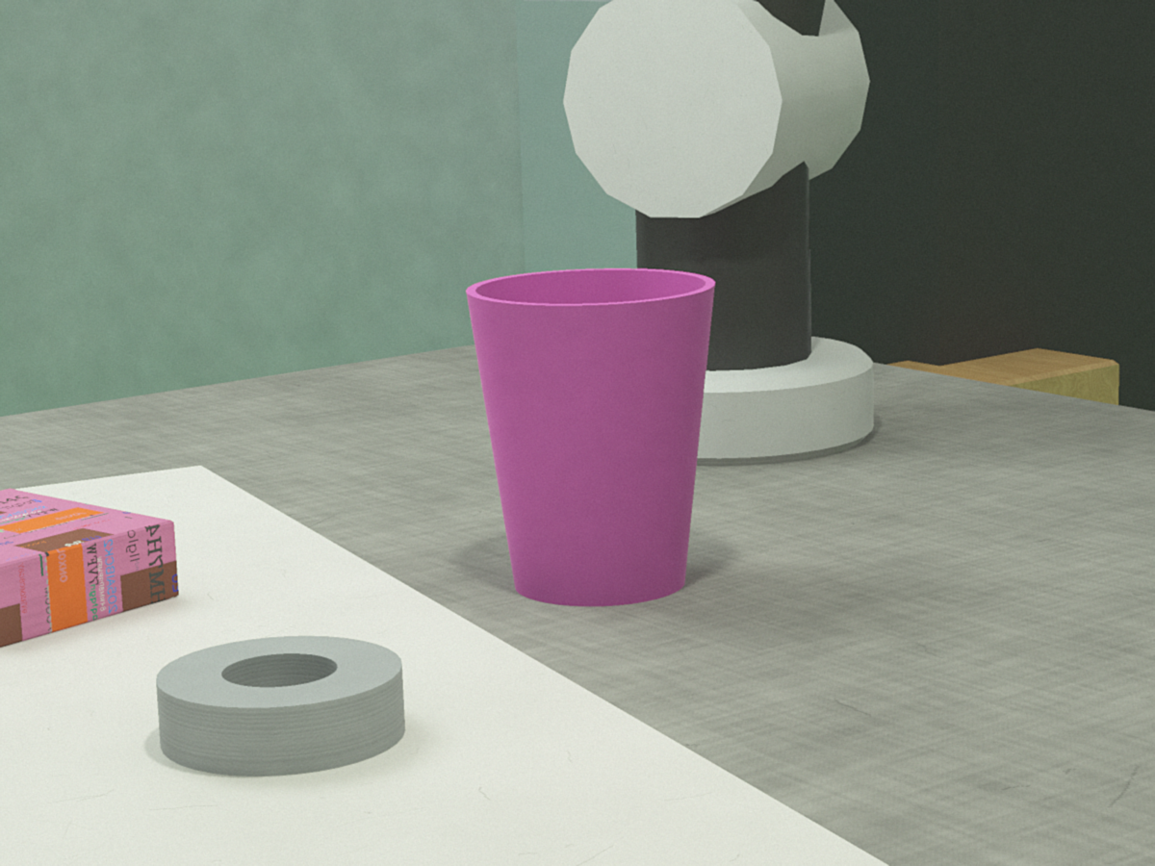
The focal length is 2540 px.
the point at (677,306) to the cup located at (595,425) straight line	46 millimetres.
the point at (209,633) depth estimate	810 millimetres.
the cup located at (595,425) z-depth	808 millimetres.
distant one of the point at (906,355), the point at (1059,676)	The point at (906,355).
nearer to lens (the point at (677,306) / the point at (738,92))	The point at (677,306).
